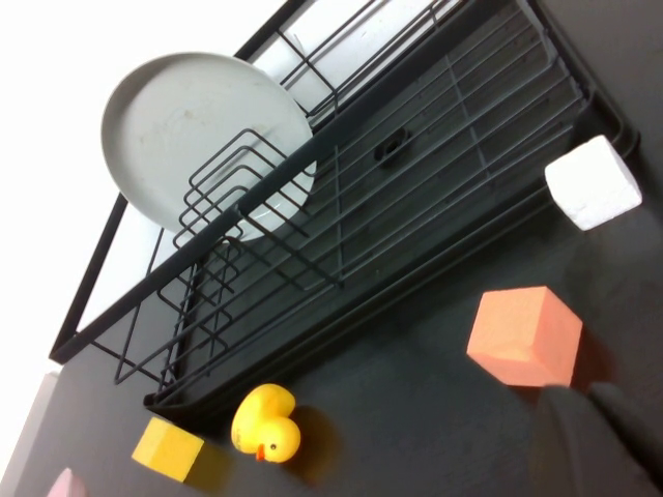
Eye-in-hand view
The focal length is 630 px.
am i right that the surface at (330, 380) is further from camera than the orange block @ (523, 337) Yes.
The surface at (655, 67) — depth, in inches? Roughly 16.0 in from the viewpoint.
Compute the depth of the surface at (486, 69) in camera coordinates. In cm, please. Roughly 54.8 cm from the viewpoint.
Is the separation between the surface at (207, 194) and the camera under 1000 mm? Yes.
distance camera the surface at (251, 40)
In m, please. Its depth is about 0.601 m.
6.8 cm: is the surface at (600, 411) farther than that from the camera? Yes.
